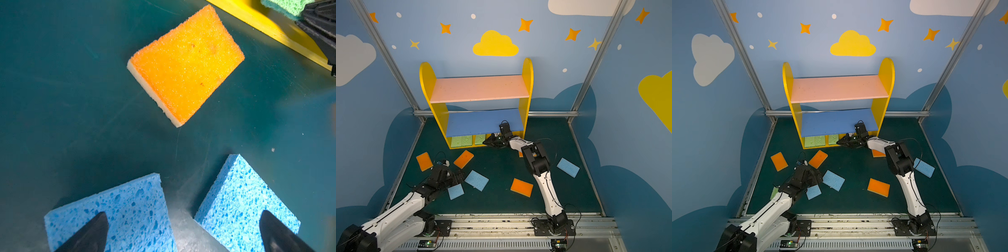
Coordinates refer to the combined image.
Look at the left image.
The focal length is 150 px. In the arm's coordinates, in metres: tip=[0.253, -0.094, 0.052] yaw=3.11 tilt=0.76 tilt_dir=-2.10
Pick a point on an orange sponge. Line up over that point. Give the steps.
Orange sponge: at (185, 65)
Going straight down, the gripper lands at: (165, 202)
Offset right in the picture ≈ 0.014 m
Offset up in the picture ≈ 0.112 m
Picture right, in the arm's axes = (cos(yaw), sin(yaw)) = (cos(3.11), sin(3.11)) = (-1.000, 0.032)
Picture up, in the arm's axes = (-sin(yaw), cos(yaw)) = (-0.032, -1.000)
Move = offset right × picture right + offset up × picture up = 0.014 × (-1.000, 0.032) + 0.112 × (-0.032, -1.000) = (-0.018, -0.112) m
Goal = tip + move = (0.253, -0.094) + (-0.018, -0.112) = (0.235, -0.206) m
Length of the move = √((-0.018)² + (-0.112)²) = 0.113 m
Lined up already (within 0.02 m)? 0.113 ≥ 0.02, so no
